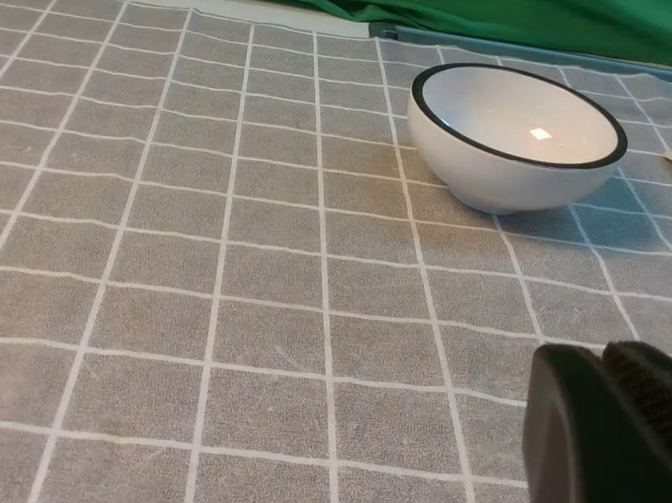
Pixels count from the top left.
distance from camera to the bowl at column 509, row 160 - 0.363 m.
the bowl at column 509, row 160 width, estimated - 0.102 m.
